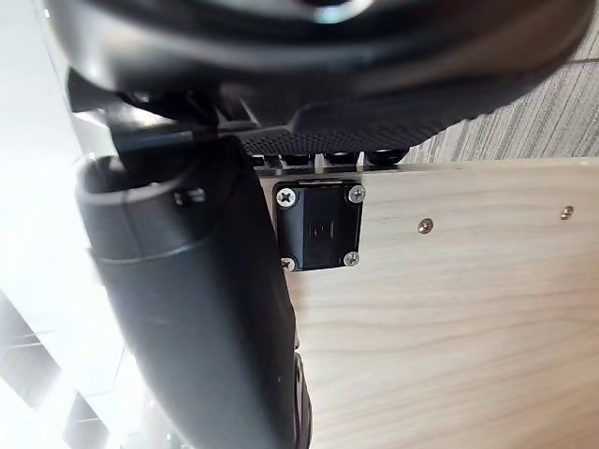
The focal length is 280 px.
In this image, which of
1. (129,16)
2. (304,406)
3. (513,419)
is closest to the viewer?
(129,16)

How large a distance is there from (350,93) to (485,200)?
0.479 ft

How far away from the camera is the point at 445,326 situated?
196 millimetres

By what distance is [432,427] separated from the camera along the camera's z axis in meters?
0.238

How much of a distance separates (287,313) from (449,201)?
0.389 ft

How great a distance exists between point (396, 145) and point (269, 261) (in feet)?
0.147

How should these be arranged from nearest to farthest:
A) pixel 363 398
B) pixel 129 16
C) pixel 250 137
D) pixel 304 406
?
pixel 129 16 → pixel 250 137 → pixel 304 406 → pixel 363 398

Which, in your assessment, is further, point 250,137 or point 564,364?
point 564,364

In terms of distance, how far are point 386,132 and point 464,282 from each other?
158 millimetres

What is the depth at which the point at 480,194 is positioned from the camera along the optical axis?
6.17 inches

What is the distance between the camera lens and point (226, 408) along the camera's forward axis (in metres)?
0.061

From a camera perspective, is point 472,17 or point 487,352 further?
point 487,352

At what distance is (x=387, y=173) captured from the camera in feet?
0.461

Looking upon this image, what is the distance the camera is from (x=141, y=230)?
0.154 feet

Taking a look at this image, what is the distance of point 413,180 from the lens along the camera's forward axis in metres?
0.146

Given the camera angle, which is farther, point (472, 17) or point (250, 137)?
point (250, 137)

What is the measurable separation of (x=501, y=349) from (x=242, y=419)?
228mm

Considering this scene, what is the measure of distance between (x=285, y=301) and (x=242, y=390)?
1.07 inches

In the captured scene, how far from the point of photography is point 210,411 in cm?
6.0

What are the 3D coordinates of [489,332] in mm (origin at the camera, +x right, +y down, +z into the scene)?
(134, 76, 206)

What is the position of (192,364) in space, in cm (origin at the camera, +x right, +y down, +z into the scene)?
(-2.2, 2.7, 5.5)

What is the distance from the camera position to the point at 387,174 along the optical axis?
14.1 cm

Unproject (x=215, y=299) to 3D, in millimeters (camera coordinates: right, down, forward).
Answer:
(-17, 14, 53)
